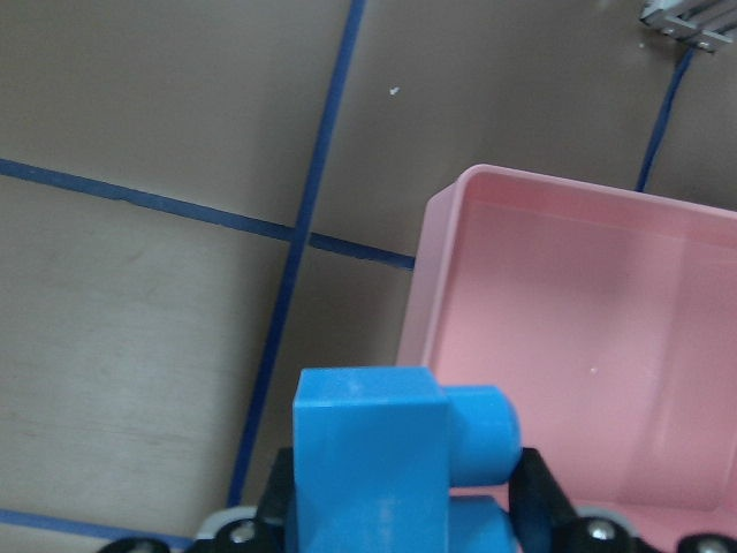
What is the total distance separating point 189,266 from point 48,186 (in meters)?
0.106

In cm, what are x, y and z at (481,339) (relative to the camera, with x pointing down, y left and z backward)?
(4.6, -8.4, -40.6)

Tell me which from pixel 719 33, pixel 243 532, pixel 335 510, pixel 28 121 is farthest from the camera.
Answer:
pixel 719 33

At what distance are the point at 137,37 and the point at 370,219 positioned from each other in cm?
19.9

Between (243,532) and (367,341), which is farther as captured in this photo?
(367,341)

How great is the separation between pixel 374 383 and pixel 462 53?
1.044 feet

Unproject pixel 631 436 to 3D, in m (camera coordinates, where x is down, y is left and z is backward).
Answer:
(0.127, -0.210, -0.432)

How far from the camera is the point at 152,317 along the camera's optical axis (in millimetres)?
377

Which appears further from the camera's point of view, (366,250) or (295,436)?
(366,250)

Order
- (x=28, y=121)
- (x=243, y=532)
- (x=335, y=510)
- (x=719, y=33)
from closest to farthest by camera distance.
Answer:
(x=243, y=532) < (x=335, y=510) < (x=28, y=121) < (x=719, y=33)

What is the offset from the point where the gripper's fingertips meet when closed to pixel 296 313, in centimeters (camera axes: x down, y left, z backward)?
(-3.2, 6.7, -23.0)

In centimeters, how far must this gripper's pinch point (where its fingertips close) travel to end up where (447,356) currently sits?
24.7

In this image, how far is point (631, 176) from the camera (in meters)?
0.412

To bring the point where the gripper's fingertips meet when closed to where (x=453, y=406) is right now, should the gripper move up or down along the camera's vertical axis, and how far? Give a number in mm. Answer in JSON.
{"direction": "up", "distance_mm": 25}

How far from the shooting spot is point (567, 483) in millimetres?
428

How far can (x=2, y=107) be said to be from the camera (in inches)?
13.83

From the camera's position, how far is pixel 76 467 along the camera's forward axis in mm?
380

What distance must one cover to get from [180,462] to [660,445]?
1.243 feet

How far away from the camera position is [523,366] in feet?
1.353

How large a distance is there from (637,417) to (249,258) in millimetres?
331

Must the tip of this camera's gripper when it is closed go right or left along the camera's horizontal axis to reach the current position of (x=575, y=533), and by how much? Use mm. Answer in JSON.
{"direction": "right", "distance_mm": 29}

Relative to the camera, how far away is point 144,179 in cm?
36.7

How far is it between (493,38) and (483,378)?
0.252 m

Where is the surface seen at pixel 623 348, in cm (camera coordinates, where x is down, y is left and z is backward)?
(5.5, -19.9, -42.3)

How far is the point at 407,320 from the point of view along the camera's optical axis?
15.42 inches

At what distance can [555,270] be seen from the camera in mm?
408

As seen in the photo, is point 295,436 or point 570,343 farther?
point 570,343
